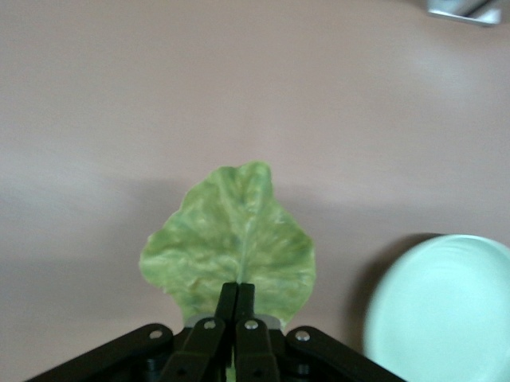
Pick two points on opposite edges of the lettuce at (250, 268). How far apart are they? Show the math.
Real size ≈ 8.2 cm
Opposite edges: (184, 199), (294, 314)
Apparent size = √((294 - 184)² + (314 - 199)²) = 159 px
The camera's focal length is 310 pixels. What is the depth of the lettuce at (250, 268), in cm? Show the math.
Distance = focal length · real size / apparent size = 310 · 8.2 / 159 = 16.0 cm
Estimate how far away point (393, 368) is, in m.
0.304
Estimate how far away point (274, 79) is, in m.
0.300
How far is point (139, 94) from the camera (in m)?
0.280
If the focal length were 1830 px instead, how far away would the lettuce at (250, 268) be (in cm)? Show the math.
Distance = focal length · real size / apparent size = 1830 · 8.2 / 159 = 94.4 cm
